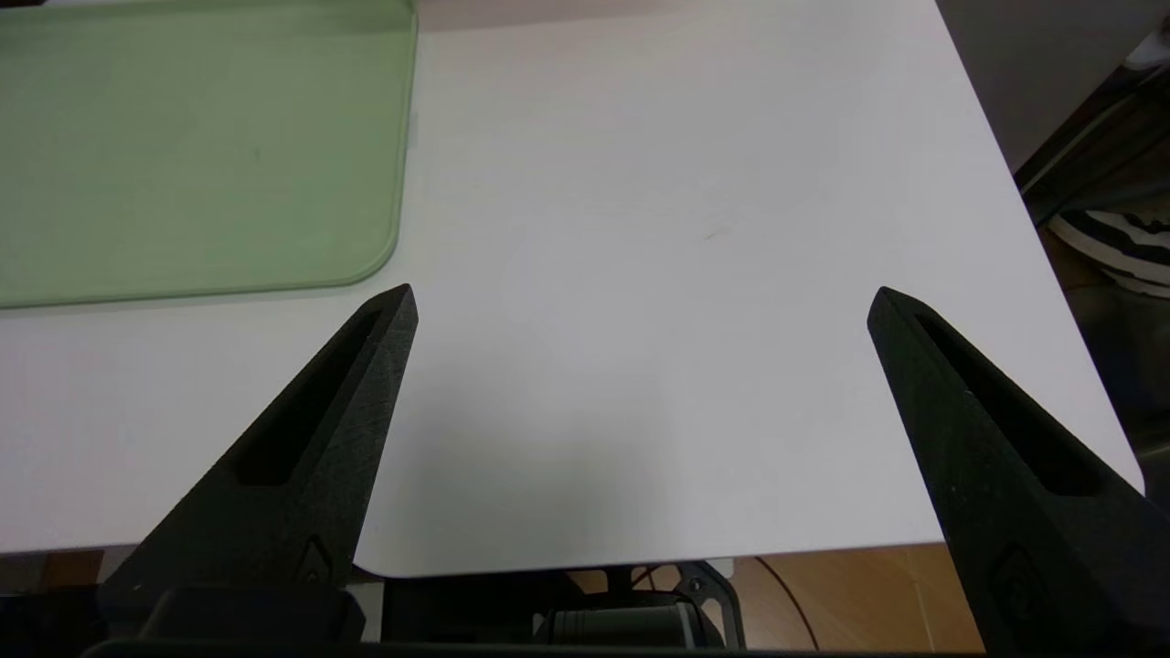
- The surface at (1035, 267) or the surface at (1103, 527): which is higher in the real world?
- The surface at (1103, 527).
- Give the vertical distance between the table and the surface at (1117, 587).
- 251 millimetres.
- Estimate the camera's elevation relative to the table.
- 319 millimetres.
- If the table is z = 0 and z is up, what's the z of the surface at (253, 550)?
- 251 millimetres.
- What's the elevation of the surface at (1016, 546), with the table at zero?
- 239 millimetres.
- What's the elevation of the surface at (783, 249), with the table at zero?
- 0 millimetres.
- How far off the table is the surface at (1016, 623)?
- 235 millimetres.
